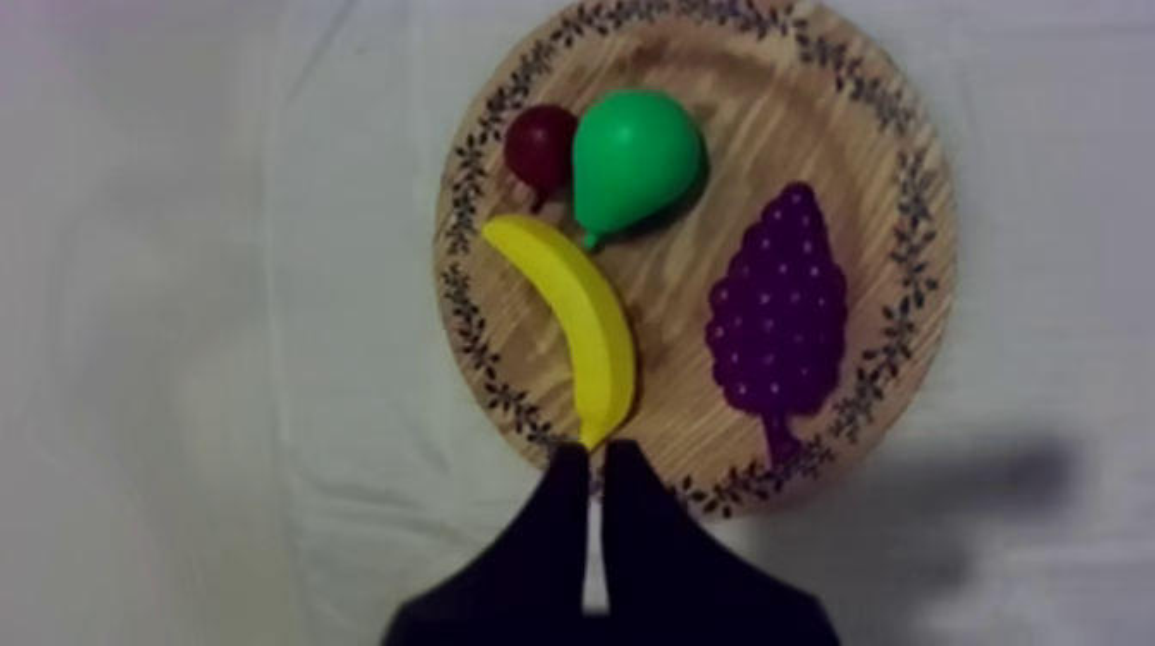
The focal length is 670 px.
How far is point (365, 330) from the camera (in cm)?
50.8
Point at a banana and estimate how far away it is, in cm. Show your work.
Position in the image: (562, 274)
Edges: (526, 217), (623, 422)
Size in the image = sqrt((623 - 526)**2 + (422 - 217)**2) = 227 px
True size ~ 13.4 cm
Distance = focal length * true size / size in the image = 670 * 13.4 / 227 = 39.6 cm
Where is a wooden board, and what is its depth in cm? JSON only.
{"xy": [796, 93], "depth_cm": 33.5}
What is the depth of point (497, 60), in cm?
43.8
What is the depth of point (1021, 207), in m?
0.284
